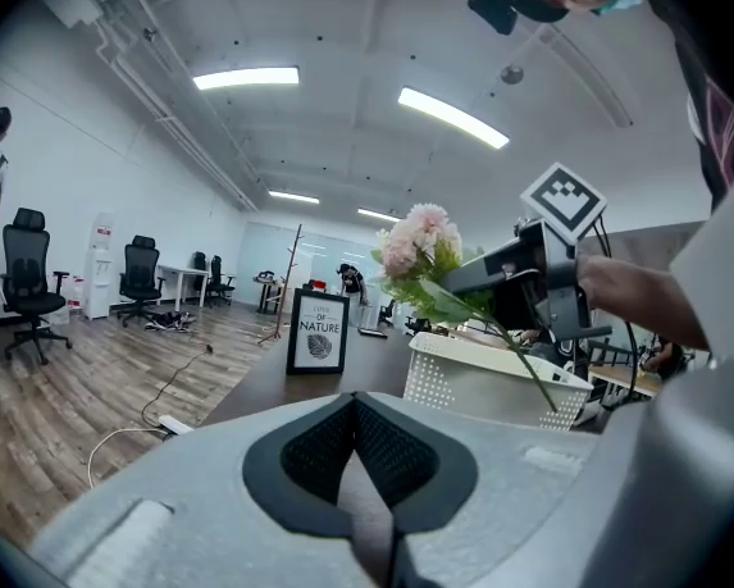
The nearer to the camera, of point column 428, row 355 and point column 317, row 388, is point column 428, row 355.
Taking depth into account, point column 428, row 355 and point column 194, row 414 are 1511 mm apart.
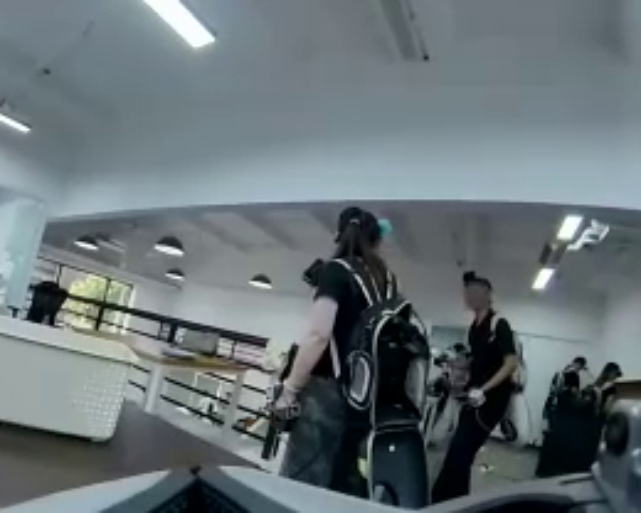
The nearer to the camera, of point column 203, row 282 and point column 484, row 104, is point column 484, row 104.
Taking depth into account, point column 484, row 104 and point column 348, row 11 are 1285 mm apart.
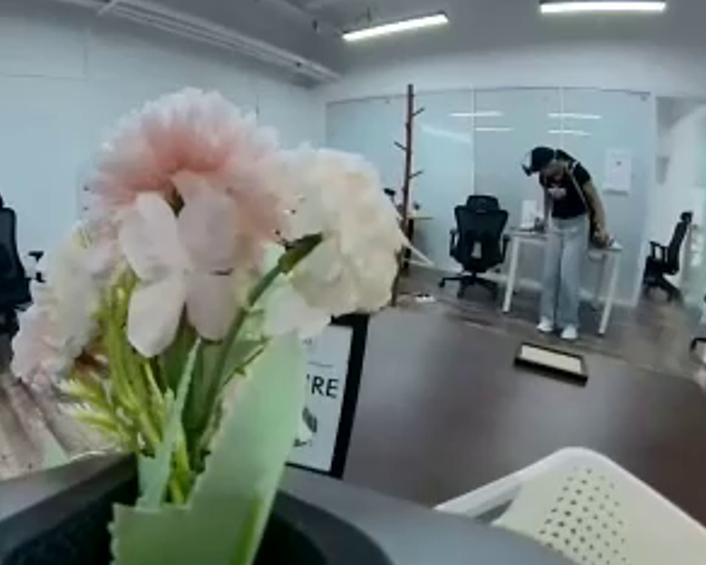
The nearer to the camera, of point column 13, row 160 and point column 298, row 187, is point column 298, row 187.
Taking depth into account, point column 359, row 32 and point column 298, row 187 are 4882 mm apart.
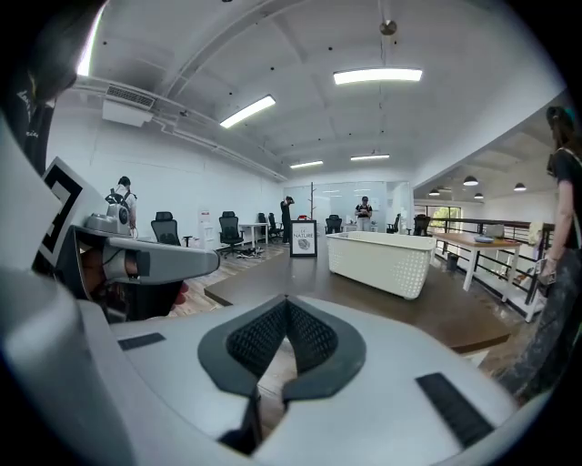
The nearer to the camera, of point column 329, row 146 and point column 357, row 303, is point column 357, row 303.
Taking depth into account, point column 329, row 146 and point column 245, row 248 are 4570 mm apart.
